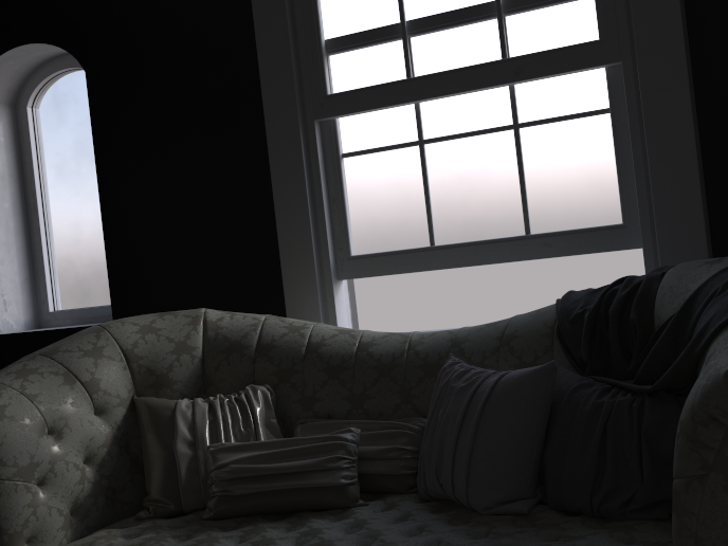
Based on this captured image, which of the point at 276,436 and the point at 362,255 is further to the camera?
the point at 362,255

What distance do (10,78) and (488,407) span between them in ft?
12.4

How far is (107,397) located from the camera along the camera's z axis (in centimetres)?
345

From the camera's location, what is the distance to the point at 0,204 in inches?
212

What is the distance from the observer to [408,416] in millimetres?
3359

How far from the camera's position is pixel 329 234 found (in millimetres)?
4193

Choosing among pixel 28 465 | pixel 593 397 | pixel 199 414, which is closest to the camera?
pixel 593 397

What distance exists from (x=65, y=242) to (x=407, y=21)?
2.59 m

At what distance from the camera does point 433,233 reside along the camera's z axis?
402 cm

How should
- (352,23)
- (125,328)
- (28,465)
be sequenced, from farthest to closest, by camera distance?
1. (352,23)
2. (125,328)
3. (28,465)

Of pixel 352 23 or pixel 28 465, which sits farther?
pixel 352 23

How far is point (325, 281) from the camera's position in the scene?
165 inches

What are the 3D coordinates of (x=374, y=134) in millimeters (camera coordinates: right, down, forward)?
(45, -609, 4131)

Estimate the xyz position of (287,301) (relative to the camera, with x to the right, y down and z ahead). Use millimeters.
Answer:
(-345, 126, 4250)

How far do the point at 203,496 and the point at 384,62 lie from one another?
1.95 metres

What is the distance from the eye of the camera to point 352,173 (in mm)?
4187

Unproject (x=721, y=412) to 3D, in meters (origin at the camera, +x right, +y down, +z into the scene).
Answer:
(0.76, 0.29, 1.96)

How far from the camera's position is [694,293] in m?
2.64

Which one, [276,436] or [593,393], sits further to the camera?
[276,436]

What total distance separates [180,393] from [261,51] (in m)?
1.60

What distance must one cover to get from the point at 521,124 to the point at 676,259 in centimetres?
84

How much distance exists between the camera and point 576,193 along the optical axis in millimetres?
3737

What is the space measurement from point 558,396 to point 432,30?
5.82 ft
